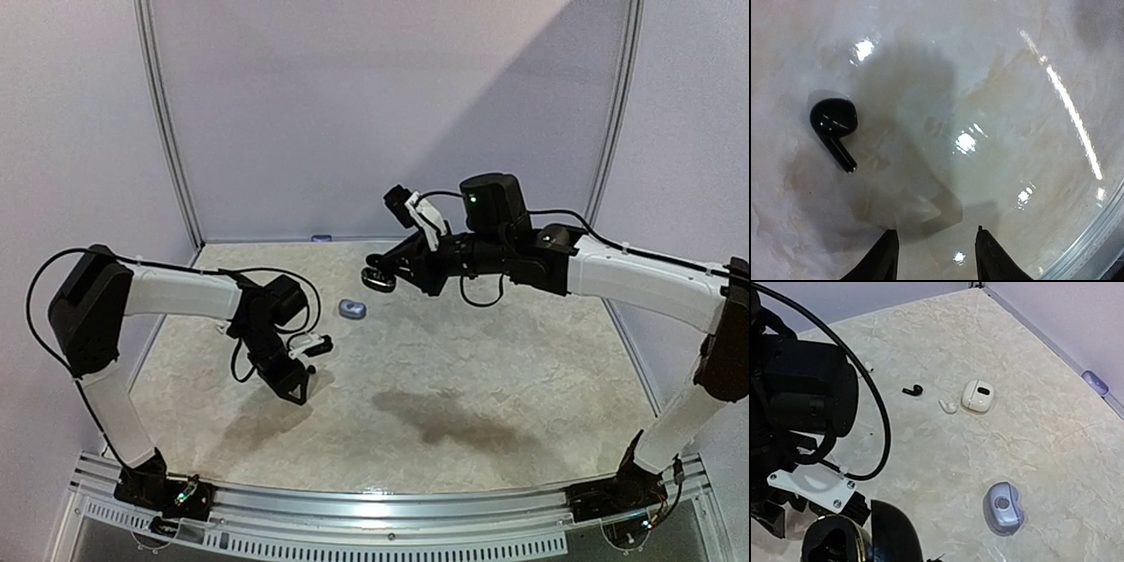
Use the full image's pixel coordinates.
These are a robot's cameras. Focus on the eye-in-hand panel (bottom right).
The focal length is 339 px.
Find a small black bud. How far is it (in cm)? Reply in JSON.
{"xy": [915, 390], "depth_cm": 51.7}
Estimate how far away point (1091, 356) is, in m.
0.551
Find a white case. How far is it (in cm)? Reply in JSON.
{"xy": [978, 395], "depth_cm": 48.4}
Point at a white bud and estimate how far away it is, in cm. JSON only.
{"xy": [946, 407], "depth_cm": 49.8}
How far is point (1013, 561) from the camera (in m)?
0.340
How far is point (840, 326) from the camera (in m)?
0.650
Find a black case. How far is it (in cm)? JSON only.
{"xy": [832, 561], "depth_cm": 10.3}
